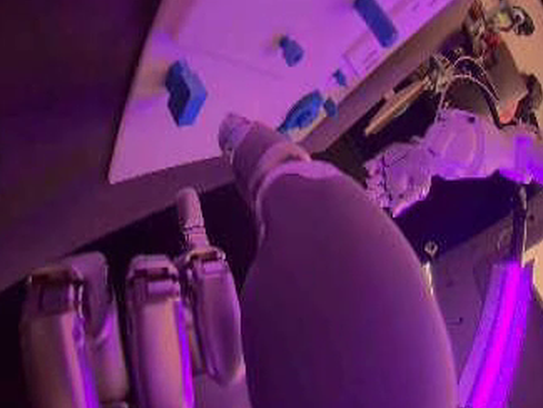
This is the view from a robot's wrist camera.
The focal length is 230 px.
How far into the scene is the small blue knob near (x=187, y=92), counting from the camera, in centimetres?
About 10.7 cm
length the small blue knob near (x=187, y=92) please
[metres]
About 0.031 m
